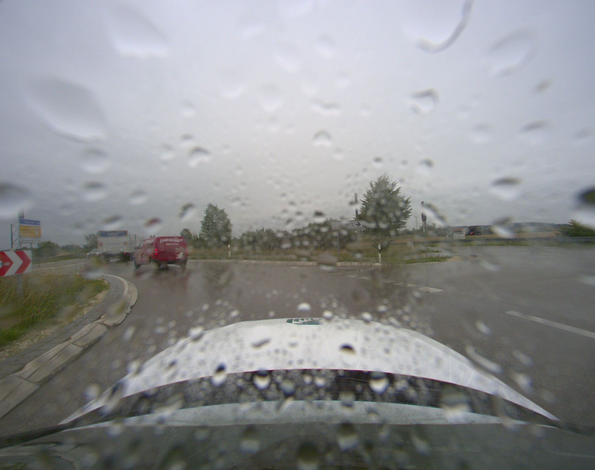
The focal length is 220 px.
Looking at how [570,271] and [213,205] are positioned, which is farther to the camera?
[213,205]

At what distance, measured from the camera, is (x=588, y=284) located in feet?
19.1

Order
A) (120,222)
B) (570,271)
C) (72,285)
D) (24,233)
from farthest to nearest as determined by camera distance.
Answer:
(120,222) → (24,233) → (570,271) → (72,285)

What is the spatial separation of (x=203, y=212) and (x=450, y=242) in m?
31.2

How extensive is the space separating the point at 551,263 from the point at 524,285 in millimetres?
6684

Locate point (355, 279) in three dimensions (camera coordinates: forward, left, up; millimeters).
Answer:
(7622, -1838, -1546)

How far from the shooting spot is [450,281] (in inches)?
263

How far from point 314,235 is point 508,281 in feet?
62.0

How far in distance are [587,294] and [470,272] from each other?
338cm

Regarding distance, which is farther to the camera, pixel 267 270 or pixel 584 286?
pixel 267 270

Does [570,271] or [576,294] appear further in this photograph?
[570,271]

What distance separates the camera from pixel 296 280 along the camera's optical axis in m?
7.84

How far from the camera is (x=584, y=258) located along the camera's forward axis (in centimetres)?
1126

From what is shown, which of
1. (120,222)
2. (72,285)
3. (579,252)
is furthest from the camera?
(120,222)

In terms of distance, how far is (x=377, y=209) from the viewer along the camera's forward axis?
1812cm

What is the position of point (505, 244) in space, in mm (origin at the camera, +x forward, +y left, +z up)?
(22459, -20591, -1112)

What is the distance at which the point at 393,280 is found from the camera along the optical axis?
23.6 feet

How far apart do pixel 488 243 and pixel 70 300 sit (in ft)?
106

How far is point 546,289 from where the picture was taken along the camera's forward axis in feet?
18.0

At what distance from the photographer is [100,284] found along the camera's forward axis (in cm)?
721

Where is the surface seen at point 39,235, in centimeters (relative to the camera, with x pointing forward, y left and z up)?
(2110, 2488, -18)

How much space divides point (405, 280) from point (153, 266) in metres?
12.6

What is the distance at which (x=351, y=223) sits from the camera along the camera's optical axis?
12.6 metres
